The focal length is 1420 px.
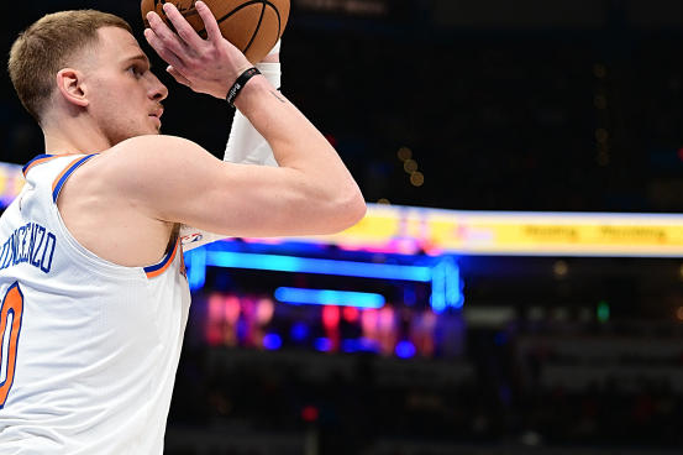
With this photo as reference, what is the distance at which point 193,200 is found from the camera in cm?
272

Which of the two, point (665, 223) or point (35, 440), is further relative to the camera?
point (665, 223)

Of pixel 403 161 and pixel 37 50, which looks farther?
pixel 403 161

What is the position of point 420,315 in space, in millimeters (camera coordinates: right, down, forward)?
(1621, 1815, 29250)

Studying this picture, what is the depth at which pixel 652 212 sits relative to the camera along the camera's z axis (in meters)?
26.9

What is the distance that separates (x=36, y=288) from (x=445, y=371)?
25.5 m

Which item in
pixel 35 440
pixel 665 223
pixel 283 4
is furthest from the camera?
pixel 665 223

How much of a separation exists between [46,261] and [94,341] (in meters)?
0.21

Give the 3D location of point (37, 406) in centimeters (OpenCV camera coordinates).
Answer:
(-58, 34, 267)

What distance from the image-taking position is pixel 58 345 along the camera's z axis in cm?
271

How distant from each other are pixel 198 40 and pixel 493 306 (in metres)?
27.1

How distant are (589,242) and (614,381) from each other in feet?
8.82

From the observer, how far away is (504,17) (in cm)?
3037

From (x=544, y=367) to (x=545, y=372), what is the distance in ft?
0.34

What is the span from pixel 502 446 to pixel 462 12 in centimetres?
974

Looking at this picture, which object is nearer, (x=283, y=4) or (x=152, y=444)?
(x=152, y=444)

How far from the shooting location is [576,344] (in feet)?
91.0

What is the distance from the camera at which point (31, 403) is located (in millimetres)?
2681

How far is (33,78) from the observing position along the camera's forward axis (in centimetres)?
300

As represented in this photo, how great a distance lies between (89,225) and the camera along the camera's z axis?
9.00ft

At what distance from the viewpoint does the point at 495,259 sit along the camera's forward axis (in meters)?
27.9

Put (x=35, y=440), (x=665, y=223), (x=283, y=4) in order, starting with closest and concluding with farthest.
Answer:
(x=35, y=440) < (x=283, y=4) < (x=665, y=223)

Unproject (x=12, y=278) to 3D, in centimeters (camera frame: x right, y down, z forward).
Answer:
(-67, 10, 286)
